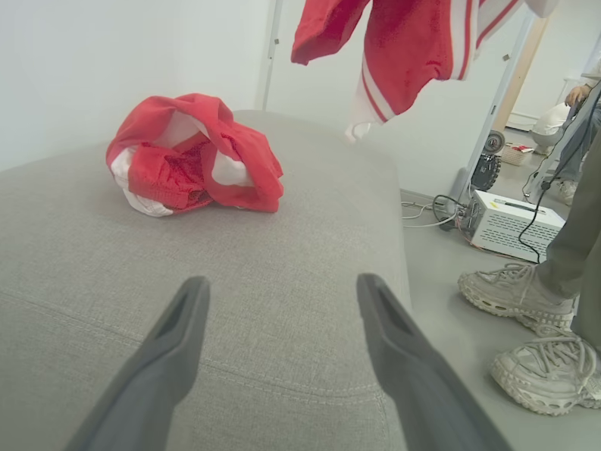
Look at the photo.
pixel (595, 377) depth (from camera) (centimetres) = 67.8
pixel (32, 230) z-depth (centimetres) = 33.7
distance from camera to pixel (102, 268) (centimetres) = 31.1
